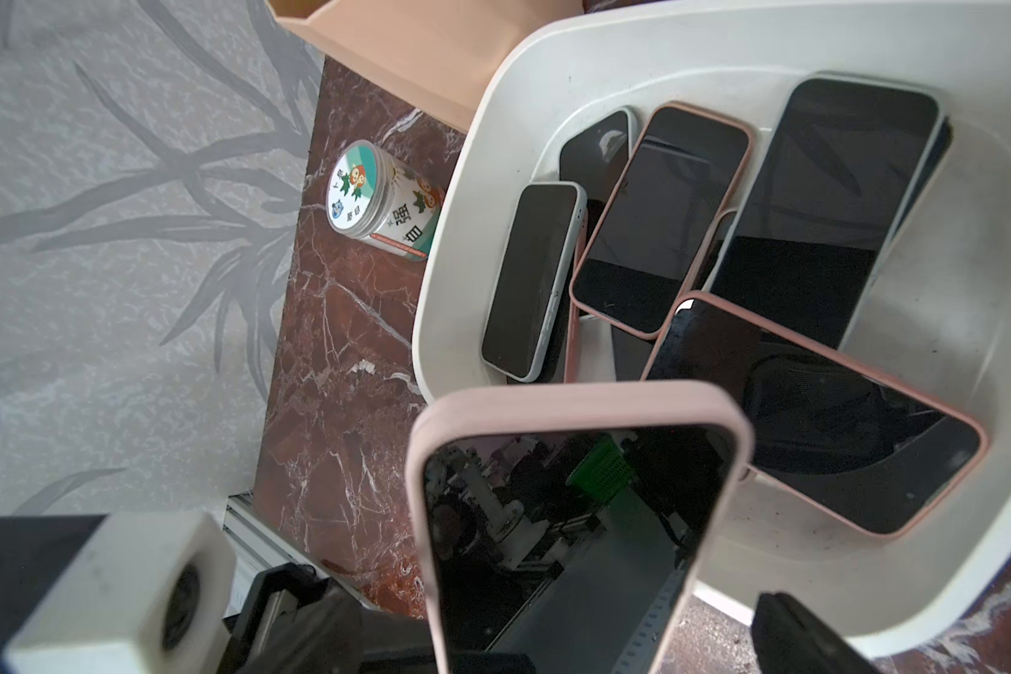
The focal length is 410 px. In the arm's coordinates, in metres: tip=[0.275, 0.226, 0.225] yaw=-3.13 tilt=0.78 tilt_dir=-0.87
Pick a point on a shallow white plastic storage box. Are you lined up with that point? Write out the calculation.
Shallow white plastic storage box: at (1007, 303)
Going straight down, the gripper lands at: (601, 579)
Gap right in the picture ≈ 0.134 m
Gap up in the picture ≈ 0.096 m
Picture right, in the arm's axes = (cos(yaw), sin(yaw)) = (cos(-3.13), sin(-3.13)) = (-1.000, -0.012)
Picture up, in the arm's axes = (-sin(yaw), cos(yaw)) = (0.012, -1.000)
Move = gap right × picture right + gap up × picture up = 0.134 × (-1.000, -0.012) + 0.096 × (0.012, -1.000) = (-0.133, -0.098) m
Target = tip + move = (0.275, 0.226) + (-0.133, -0.098) = (0.142, 0.128) m
Length of the move = √((-0.133)² + (-0.098)²) = 0.165 m
Lined up (within 0.02 m)? 0.165 ≥ 0.02, so no
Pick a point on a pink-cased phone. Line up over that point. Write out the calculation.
Pink-cased phone: at (715, 301)
Going straight down, the gripper lands at: (601, 579)
Gap right in the picture ≈ 0.010 m
Gap up in the picture ≈ 0.098 m
Picture right, in the arm's axes = (cos(yaw), sin(yaw)) = (cos(-3.13), sin(-3.13)) = (-1.000, -0.012)
Picture up, in the arm's axes = (-sin(yaw), cos(yaw)) = (0.012, -1.000)
Move = gap right × picture right + gap up × picture up = 0.010 × (-1.000, -0.012) + 0.098 × (0.012, -1.000) = (-0.009, -0.098) m
Target = tip + move = (0.275, 0.226) + (-0.009, -0.098) = (0.266, 0.128) m
Length of the move = √((-0.009)² + (-0.098)²) = 0.098 m
Already lined up (within 0.02 m)? 0.098 ≥ 0.02, so no
